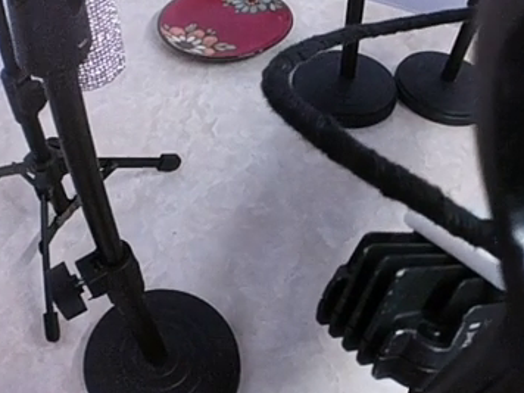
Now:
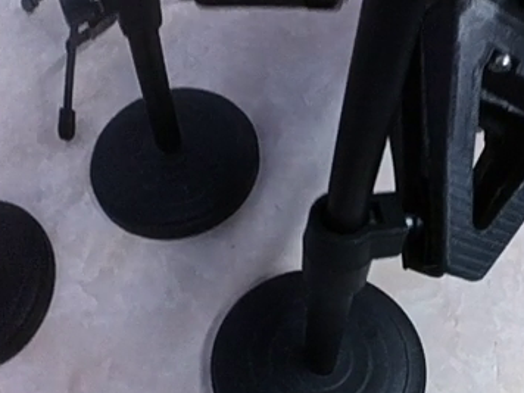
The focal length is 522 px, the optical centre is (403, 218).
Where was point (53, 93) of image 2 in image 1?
[31, 286]
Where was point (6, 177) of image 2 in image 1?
[2, 379]
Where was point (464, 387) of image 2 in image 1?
out of view
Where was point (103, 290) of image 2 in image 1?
out of view
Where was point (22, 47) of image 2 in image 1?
out of view
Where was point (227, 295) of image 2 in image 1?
out of view
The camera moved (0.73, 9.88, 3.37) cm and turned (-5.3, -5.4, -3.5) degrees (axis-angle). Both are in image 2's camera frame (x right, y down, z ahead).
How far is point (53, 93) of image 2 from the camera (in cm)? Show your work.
Same point in image 1: (31, 286)
Lens distortion: too large to triangulate
Depth ≈ 32.5 cm
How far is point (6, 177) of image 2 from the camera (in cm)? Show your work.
Same point in image 1: (2, 379)
Lens distortion: too large to triangulate
Depth ≈ 28.4 cm
